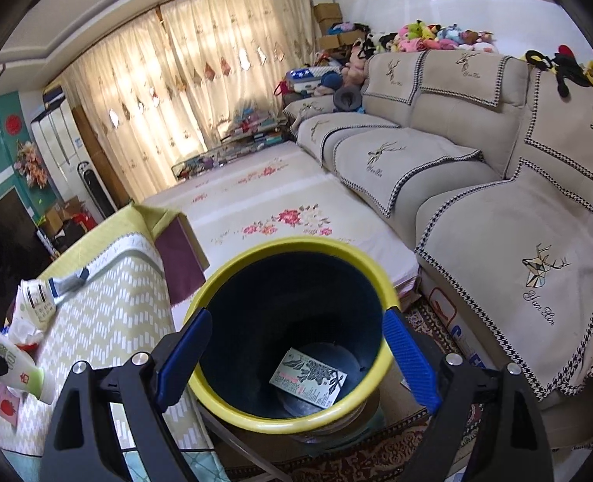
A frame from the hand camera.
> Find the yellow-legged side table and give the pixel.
Not found.
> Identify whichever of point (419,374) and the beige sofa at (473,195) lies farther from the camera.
The beige sofa at (473,195).
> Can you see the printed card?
Yes.
